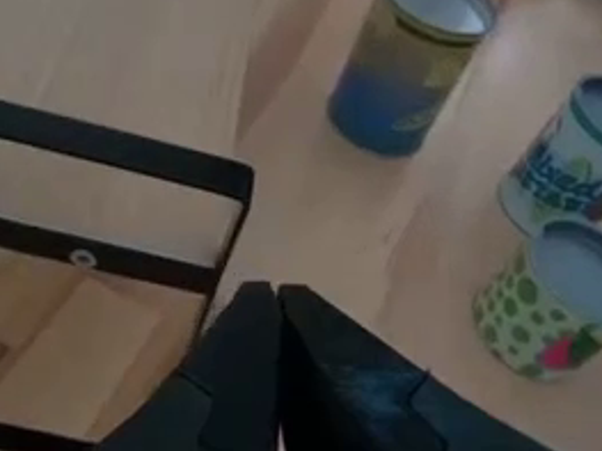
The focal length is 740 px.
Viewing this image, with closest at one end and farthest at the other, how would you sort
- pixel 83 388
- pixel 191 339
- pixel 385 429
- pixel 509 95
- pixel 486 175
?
pixel 385 429 → pixel 83 388 → pixel 191 339 → pixel 486 175 → pixel 509 95

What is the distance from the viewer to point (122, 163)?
0.166m

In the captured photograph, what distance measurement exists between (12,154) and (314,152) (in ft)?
0.907

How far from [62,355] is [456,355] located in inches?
7.84

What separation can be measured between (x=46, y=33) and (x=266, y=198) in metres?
0.206

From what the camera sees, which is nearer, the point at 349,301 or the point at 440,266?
the point at 349,301

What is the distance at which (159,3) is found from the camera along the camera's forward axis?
260 mm

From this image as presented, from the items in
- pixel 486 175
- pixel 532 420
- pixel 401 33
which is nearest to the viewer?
pixel 532 420

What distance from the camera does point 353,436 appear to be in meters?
0.071

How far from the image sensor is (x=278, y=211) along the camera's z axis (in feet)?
1.375

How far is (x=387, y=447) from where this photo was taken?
0.064m

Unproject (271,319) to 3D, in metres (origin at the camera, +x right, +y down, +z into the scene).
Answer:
(-0.004, 0.011, 0.092)

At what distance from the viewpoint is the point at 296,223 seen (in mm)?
419

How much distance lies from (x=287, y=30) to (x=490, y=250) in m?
0.213

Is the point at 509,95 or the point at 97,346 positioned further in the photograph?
the point at 509,95

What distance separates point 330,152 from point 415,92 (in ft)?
0.209

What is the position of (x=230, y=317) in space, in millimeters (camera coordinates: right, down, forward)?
(-9, 11, 92)

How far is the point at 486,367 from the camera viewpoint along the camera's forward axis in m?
0.397

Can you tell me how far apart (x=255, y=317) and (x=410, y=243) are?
350 millimetres

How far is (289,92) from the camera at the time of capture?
490mm

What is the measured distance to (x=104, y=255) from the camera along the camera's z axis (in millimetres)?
193

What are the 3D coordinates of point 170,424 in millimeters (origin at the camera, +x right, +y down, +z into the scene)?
(-12, 17, 65)

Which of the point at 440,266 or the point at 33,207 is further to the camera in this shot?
the point at 440,266
